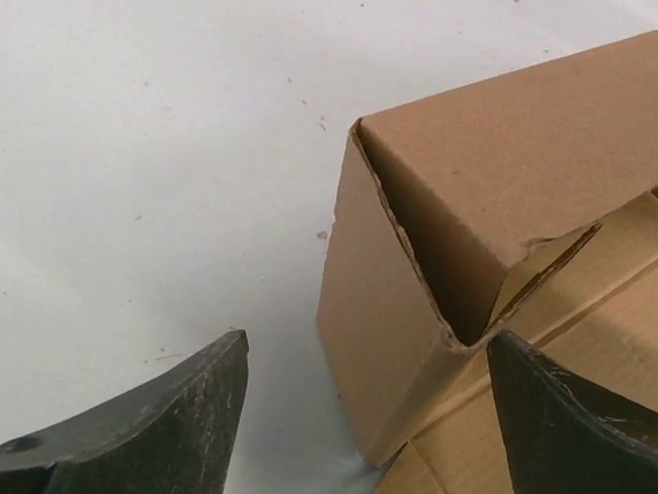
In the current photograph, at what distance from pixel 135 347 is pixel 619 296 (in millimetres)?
167

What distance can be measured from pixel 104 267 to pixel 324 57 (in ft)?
0.458

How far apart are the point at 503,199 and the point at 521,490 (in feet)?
0.181

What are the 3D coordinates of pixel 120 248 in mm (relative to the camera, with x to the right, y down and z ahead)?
(-72, 1, 187)

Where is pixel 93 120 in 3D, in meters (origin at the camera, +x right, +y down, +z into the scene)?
(-0.093, -0.050, 0.214)

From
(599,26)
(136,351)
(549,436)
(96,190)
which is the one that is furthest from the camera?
(599,26)

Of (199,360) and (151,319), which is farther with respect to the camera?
(151,319)

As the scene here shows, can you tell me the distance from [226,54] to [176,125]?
1.89 inches

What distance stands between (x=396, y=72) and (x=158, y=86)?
0.359 ft

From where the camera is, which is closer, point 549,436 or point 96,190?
point 549,436

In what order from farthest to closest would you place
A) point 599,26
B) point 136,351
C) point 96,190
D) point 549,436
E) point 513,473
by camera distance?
point 599,26 > point 96,190 > point 136,351 > point 513,473 > point 549,436

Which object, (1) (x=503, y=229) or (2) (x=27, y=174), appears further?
(2) (x=27, y=174)

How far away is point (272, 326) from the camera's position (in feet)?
0.586

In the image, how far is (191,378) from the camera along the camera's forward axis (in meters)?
0.097

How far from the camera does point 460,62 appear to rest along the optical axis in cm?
26.2

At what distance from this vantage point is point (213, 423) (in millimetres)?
99

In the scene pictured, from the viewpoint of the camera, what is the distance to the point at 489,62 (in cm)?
26.5

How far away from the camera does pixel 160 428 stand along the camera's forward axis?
0.077 metres

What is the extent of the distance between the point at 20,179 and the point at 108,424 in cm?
15.0

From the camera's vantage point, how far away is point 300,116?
22.8 centimetres

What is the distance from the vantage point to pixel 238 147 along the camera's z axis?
216 millimetres

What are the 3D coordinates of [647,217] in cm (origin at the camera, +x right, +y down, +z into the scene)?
(12.7, -1.2, 19.5)

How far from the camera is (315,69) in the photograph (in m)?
0.244
